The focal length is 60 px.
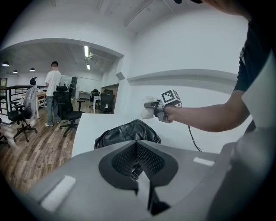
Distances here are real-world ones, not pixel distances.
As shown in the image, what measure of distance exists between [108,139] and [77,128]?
29.8 cm

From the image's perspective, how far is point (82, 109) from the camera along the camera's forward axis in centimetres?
286.7

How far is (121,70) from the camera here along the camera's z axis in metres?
1.47

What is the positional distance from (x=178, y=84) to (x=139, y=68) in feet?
2.65

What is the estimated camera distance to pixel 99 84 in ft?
17.08

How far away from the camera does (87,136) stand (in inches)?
14.05

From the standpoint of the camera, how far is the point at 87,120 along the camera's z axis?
1.801ft

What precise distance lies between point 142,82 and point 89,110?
312.6cm

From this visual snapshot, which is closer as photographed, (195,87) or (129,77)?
(195,87)

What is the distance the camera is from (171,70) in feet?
2.26

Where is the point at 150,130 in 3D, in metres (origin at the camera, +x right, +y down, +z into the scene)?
(0.076, 0.115, 0.350)

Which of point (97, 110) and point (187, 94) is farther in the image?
point (97, 110)

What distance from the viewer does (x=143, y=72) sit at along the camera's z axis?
1095mm

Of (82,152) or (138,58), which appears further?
(138,58)

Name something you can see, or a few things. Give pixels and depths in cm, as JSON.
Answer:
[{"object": "domed backpack", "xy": [127, 133], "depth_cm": 39.5}]

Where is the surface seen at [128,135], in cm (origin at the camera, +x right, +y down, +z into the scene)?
(-5.1, 16.0, 37.8)

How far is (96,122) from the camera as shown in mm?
560

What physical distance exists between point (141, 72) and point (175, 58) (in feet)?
2.15
